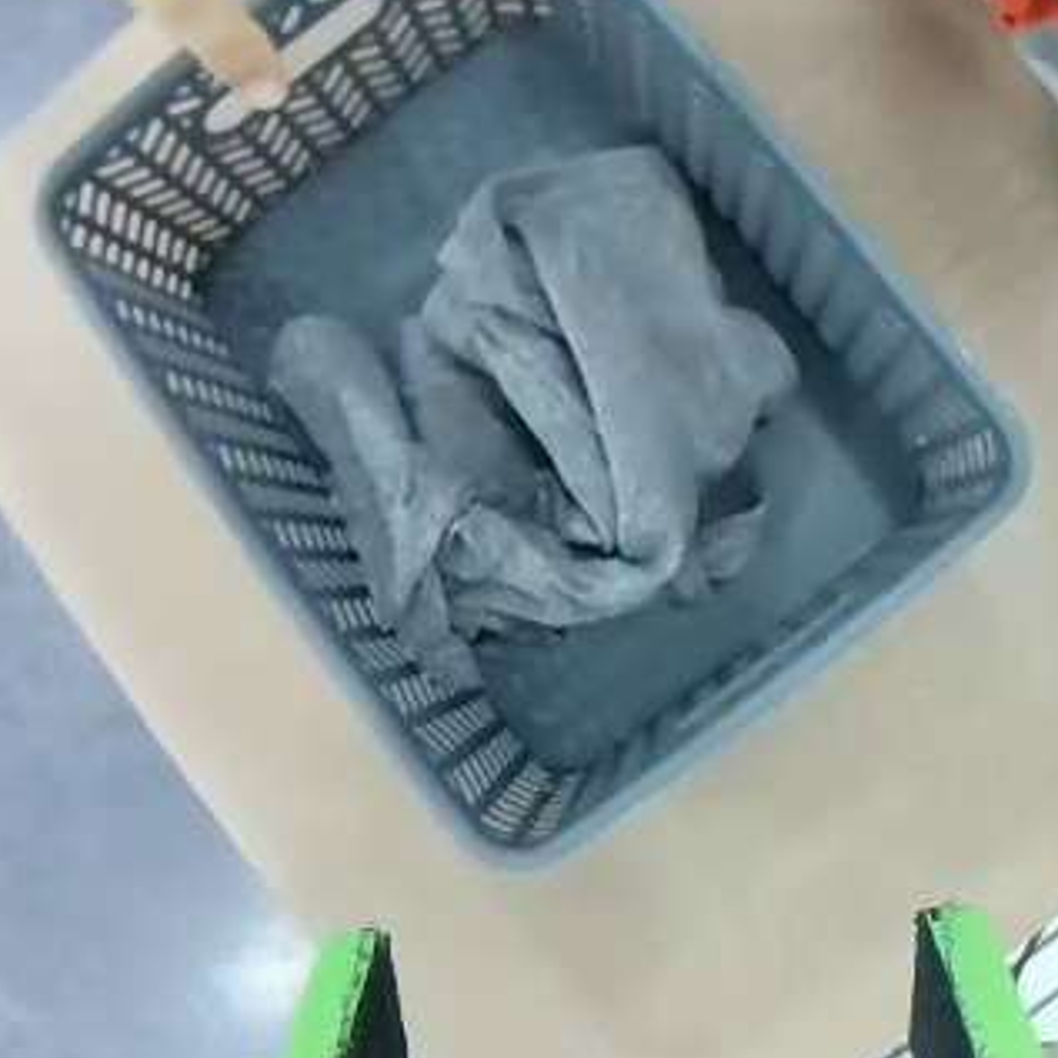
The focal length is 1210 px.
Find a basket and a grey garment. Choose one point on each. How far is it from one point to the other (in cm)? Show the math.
Basket: at (468, 41), depth ≈ 48.7 cm
Grey garment: at (542, 478), depth ≈ 45.0 cm
Gap in the image plane ≈ 20.1 cm
Depth gap = 48.7 - 45.0 = 3.7 cm
Straight-line distance = sqrt(gap in the image plane^2 + depth gap^2) = sqrt(20.1^2 + 3.7^2) = 20.4 cm
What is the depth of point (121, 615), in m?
0.518
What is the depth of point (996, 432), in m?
0.373
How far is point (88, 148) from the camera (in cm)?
38.8
